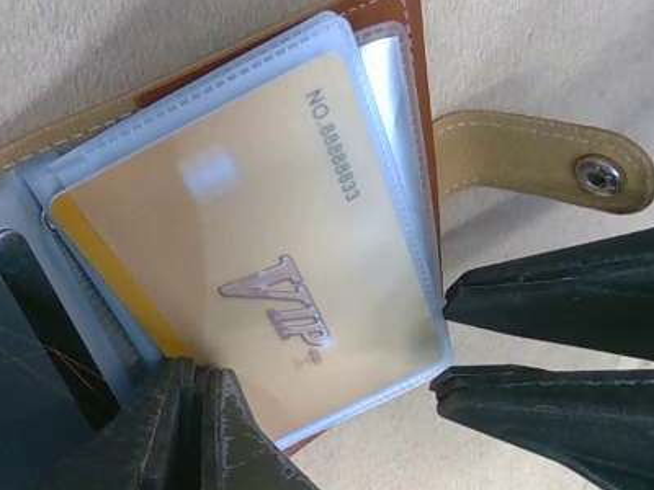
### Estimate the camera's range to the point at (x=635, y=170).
About 0.149m

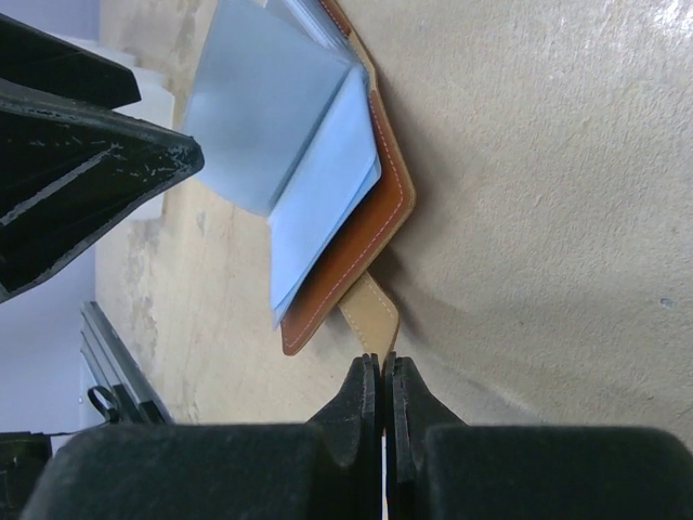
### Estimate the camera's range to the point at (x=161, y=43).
About 0.396m

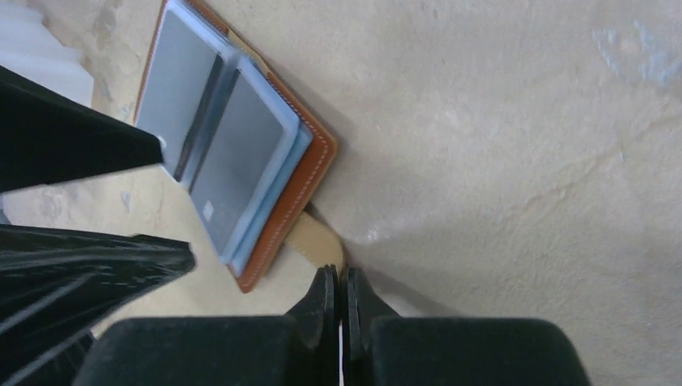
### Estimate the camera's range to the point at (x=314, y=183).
About 0.157m

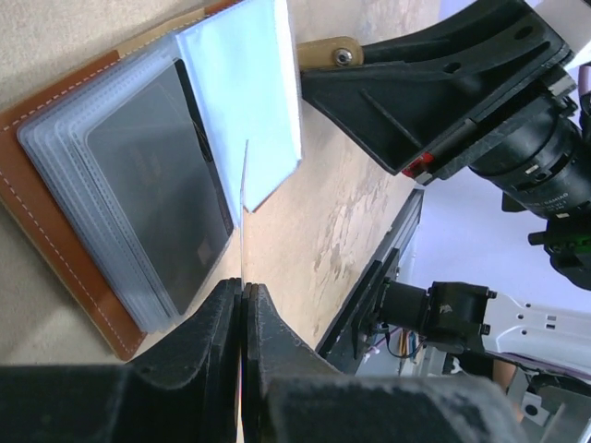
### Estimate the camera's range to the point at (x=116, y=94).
About 0.115m

